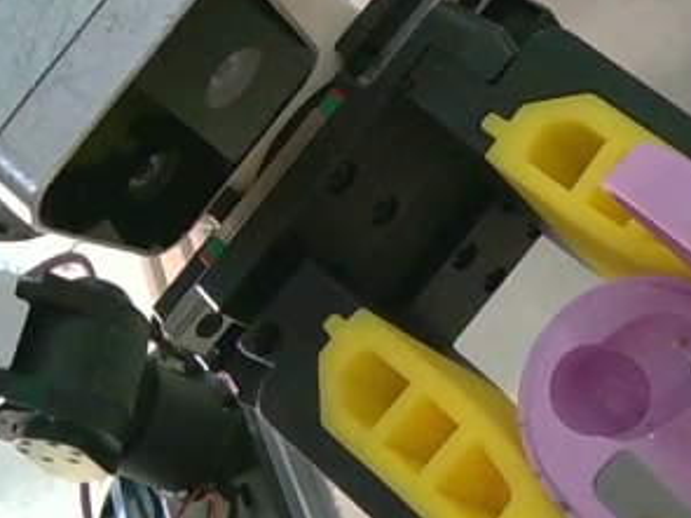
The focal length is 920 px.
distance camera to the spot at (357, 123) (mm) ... 164
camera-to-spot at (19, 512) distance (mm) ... 657
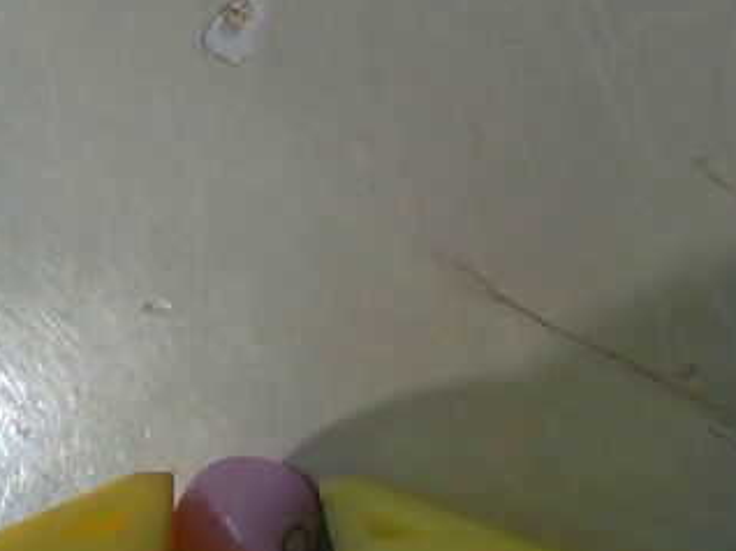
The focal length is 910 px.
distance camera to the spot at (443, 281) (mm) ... 84
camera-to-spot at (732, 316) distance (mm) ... 72
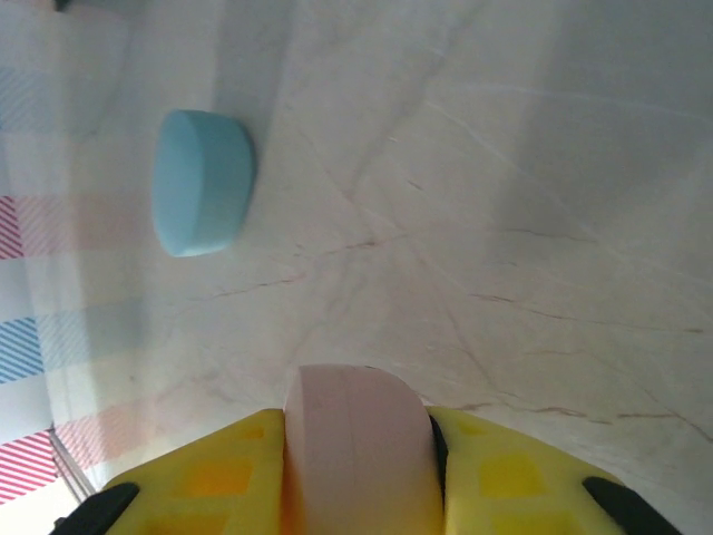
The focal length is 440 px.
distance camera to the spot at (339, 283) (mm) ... 146
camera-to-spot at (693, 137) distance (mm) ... 76
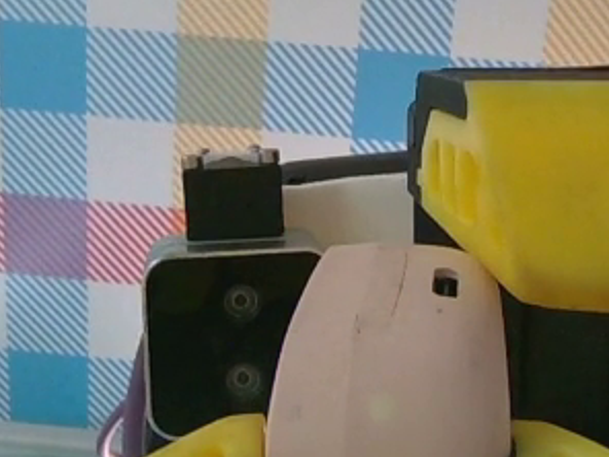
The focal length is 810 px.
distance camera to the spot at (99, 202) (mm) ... 835
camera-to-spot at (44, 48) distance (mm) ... 792
